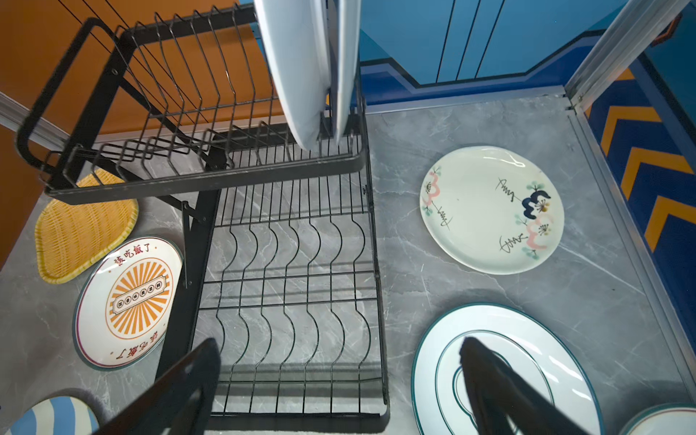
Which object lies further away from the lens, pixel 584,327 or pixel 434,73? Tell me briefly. Pixel 434,73, it's more distant.
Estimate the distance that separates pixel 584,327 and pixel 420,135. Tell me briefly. About 13.8 inches apart.
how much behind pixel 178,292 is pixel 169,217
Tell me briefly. Around 5.3 inches deeper.
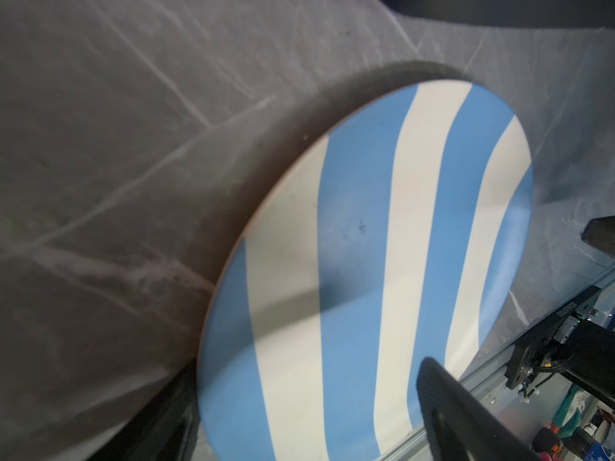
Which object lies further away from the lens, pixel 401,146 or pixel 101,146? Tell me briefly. Pixel 401,146, it's more distant.
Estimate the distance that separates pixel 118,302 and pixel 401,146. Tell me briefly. About 4.1 inches apart.
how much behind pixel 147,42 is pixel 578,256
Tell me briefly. Around 8.5 inches deeper.
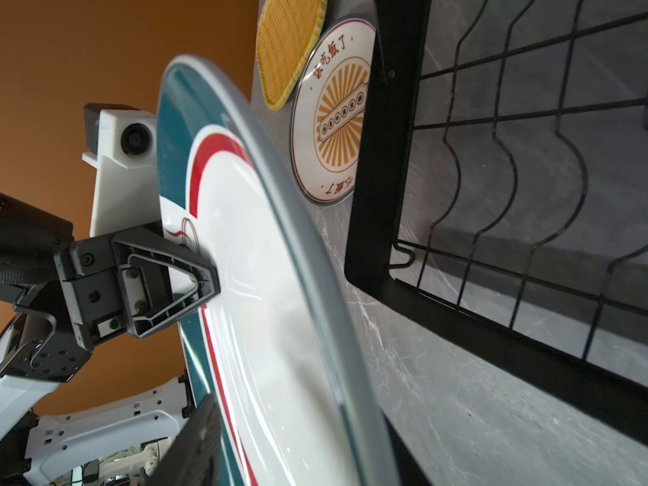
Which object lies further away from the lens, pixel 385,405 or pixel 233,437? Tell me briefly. Pixel 385,405, it's more distant.
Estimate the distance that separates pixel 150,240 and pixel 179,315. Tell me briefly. About 1.8 inches apart.
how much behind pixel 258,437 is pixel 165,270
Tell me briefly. Around 1.8 inches deeper.
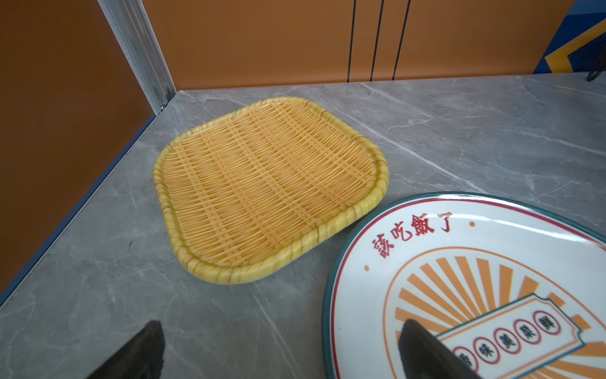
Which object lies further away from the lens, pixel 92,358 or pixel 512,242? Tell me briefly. Pixel 512,242, it's more distant.
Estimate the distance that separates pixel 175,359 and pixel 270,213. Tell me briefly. About 4.5 inches apart.
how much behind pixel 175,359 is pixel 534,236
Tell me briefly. Around 1.4 inches deeper.
